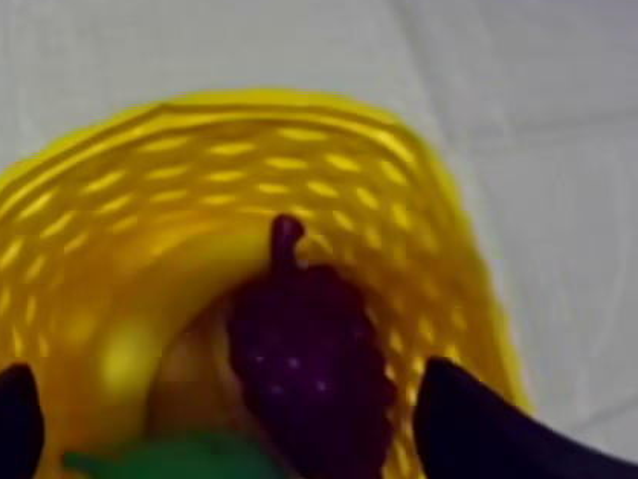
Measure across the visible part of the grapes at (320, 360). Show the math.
Real size ≈ 6.1 cm
Endpoints: (241, 391), (378, 338)
Apparent size = √((378 - 241)² + (391 - 338)²) = 147 px
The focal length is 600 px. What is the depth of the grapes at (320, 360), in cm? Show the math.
Depth = focal length · real size / apparent size = 600 · 6.1 / 147 = 24.9 cm
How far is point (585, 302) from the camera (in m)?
0.298
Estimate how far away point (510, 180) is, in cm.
31.1
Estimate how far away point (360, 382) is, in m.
0.231
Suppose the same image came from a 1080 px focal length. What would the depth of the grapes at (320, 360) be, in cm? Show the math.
Depth = focal length · real size / apparent size = 1080 · 6.1 / 147 = 44.8 cm
